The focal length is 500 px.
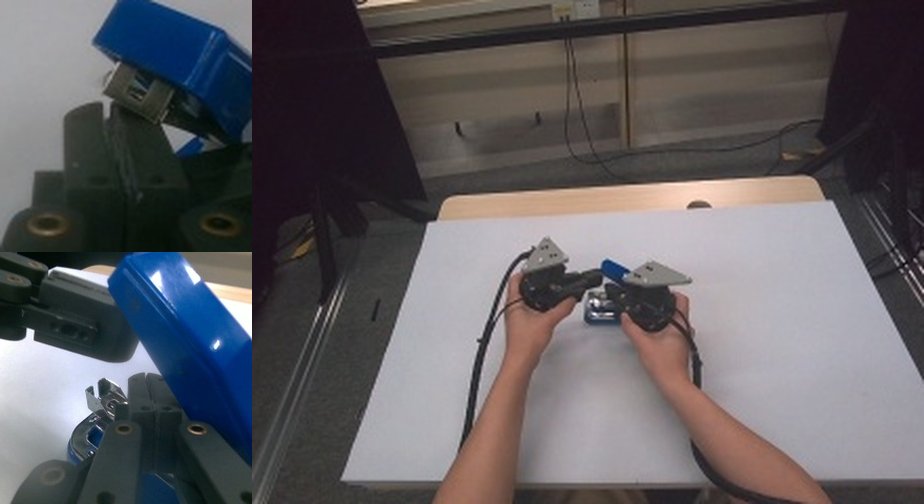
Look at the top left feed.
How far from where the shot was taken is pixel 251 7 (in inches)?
13.15

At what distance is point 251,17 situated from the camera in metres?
0.325

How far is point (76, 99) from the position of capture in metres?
0.238

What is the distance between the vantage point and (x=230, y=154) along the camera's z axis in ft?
0.379

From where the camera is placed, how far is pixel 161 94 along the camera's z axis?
99mm

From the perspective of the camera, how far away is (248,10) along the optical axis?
1.088 feet

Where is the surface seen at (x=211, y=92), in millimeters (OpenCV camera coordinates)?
(17, -7, 102)

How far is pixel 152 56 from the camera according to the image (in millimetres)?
97

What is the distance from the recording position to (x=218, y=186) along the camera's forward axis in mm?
108

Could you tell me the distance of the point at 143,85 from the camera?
100 millimetres
